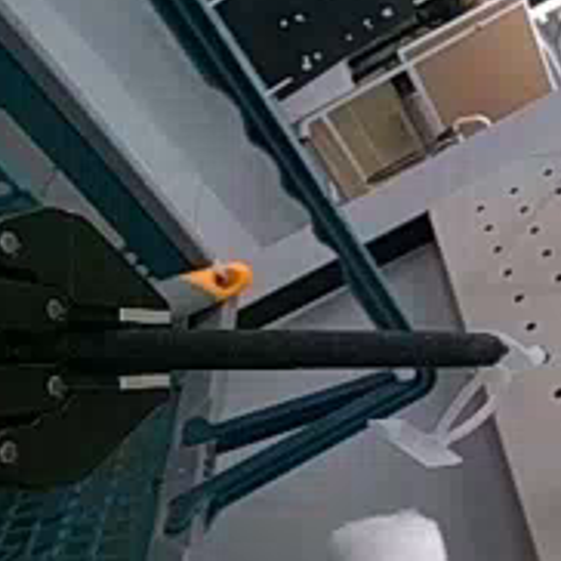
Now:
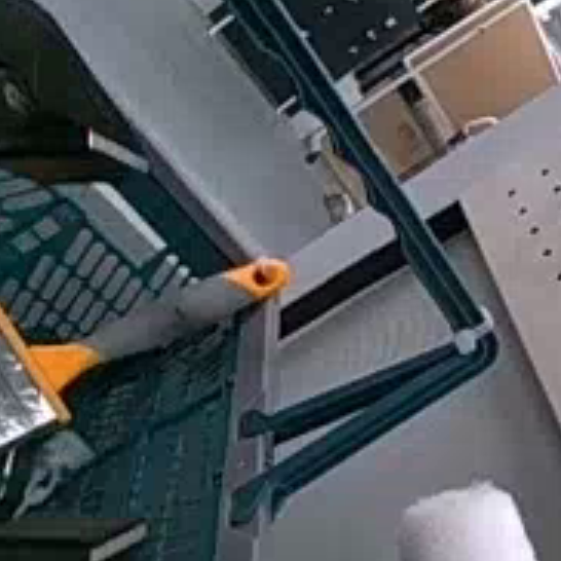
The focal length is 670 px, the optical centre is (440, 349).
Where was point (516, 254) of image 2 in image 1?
[478, 271]
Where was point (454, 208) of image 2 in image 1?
[422, 219]
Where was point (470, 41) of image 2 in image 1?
[466, 38]
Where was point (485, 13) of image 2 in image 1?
[483, 11]
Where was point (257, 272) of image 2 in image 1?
[217, 275]
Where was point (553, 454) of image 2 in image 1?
[496, 473]
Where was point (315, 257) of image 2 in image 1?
[284, 256]
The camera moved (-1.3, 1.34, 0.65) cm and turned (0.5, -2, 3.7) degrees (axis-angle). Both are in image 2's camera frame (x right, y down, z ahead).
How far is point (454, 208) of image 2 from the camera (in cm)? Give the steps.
In image 1: (422, 219)
Lens distortion: small
Corrected for the turn = (422, 219) rotated by (-0.5, 2, -3.7) degrees = (437, 226)
Shift in y = 226 - 208 = 18 px
Pixels from centre = 226 - 349 = -123 px
Depth = (focal length · move down - pixels from centre · move ahead) / shift = (670 · 1.34 - (-123) · 0.65) / 18 = (897.8 - (-79.95)) / 18 = 977.75 / 18 = 54.3 cm
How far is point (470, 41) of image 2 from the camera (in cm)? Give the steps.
In image 1: (466, 38)
Lens distortion: small
Corrected for the turn = (466, 38) rotated by (-0.5, 2, -3.7) degrees = (469, 43)
Shift in y = 43 - 41 = 2 px, too small to triangulate
Estimated depth ≈ 470.9 cm
